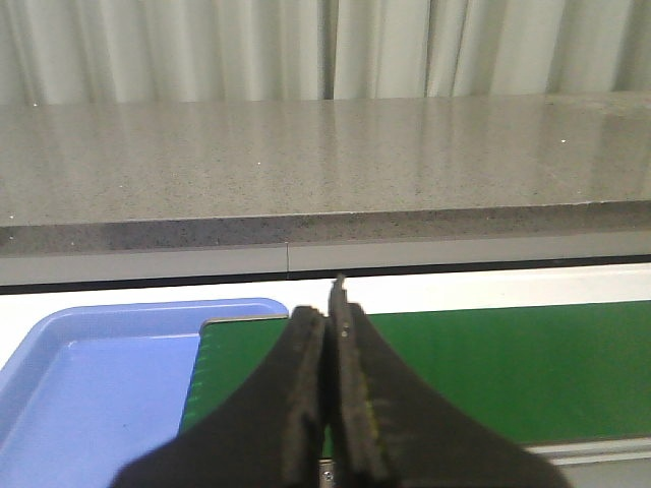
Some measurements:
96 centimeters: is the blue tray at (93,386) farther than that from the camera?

Nope.

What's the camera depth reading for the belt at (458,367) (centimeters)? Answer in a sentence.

That's 39.9 centimeters.

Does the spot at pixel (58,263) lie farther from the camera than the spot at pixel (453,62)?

Nope.

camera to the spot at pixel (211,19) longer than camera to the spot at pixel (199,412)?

Yep.

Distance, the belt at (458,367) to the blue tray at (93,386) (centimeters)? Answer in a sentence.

I get 33.6 centimeters.

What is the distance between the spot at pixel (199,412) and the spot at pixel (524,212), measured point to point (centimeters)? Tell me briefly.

Roughly 45.2 centimeters.

